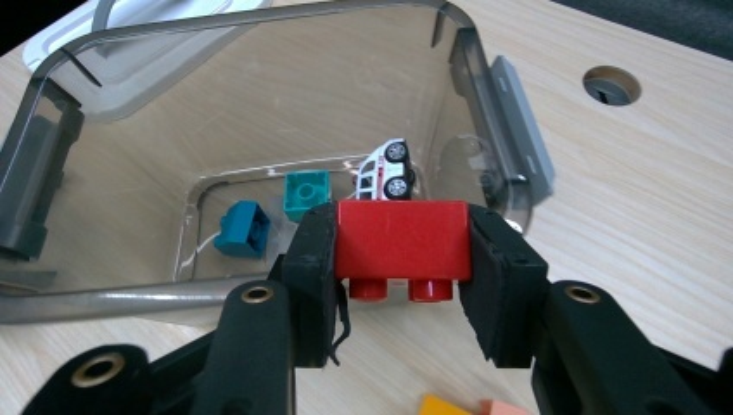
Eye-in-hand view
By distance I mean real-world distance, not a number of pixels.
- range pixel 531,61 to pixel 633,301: 9 inches.
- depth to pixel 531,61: 14 inches.
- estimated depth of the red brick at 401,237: 3 inches.
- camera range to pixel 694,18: 50 inches.
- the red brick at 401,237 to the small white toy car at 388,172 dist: 7 inches.
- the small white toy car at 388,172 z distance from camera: 10 inches.
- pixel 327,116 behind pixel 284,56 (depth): 2 inches.
